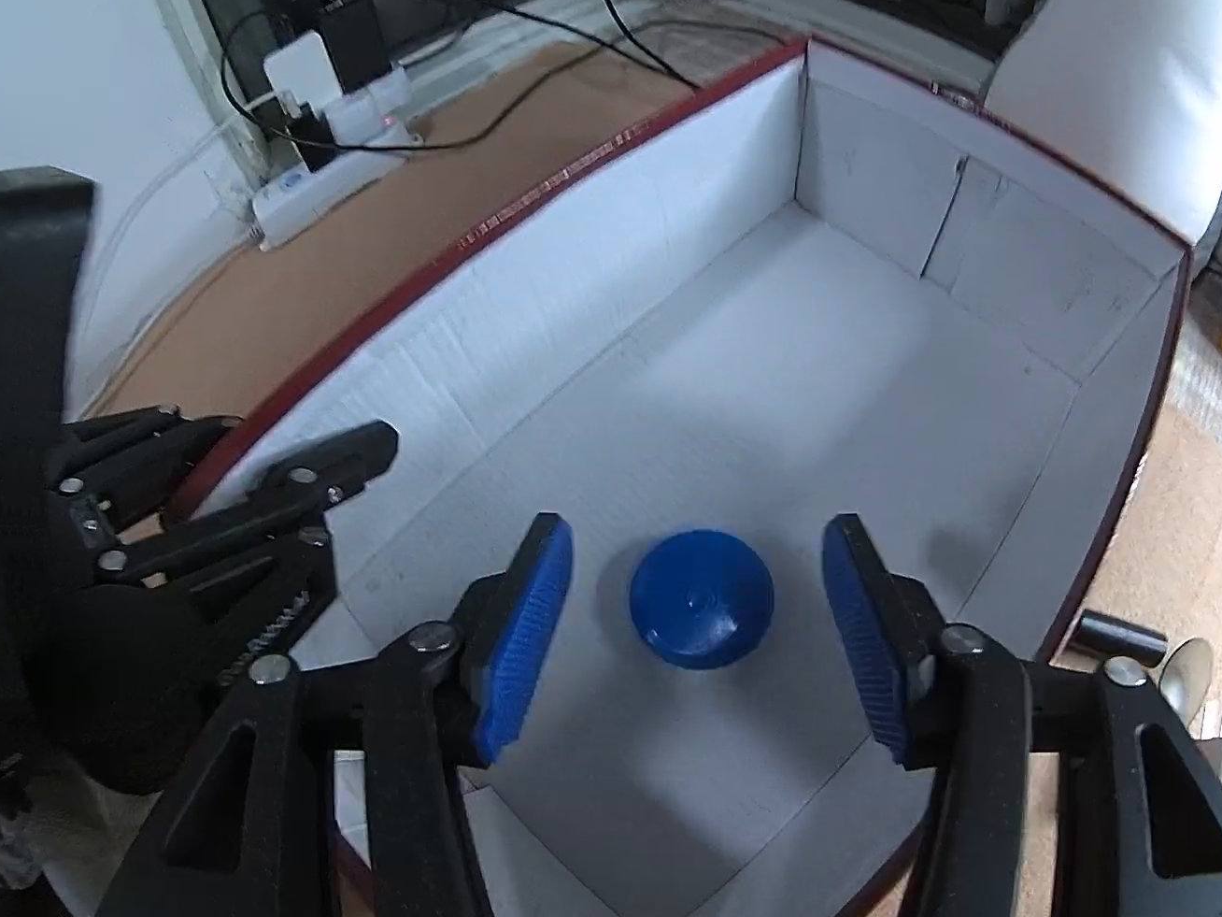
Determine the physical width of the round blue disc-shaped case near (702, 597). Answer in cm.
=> approximately 4.9 cm
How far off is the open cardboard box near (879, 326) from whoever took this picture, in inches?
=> approximately 10.3 in
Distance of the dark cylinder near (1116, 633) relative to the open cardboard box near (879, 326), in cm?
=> approximately 17.5 cm
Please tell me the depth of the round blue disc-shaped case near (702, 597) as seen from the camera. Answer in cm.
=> approximately 18.5 cm
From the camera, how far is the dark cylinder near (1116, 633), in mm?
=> approximately 165 mm
